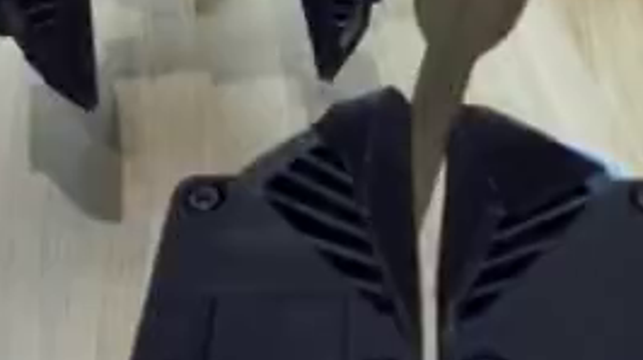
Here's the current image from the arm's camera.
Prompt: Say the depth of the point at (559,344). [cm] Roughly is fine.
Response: 12 centimetres

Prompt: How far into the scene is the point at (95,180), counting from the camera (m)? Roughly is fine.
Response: 0.45 metres

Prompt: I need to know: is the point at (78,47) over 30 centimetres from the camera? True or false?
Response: true

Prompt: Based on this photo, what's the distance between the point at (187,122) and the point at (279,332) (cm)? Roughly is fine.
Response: 36 centimetres

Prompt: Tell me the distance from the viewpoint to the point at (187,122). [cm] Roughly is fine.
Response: 48 centimetres

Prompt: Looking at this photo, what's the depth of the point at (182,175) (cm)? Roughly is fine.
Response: 45 centimetres

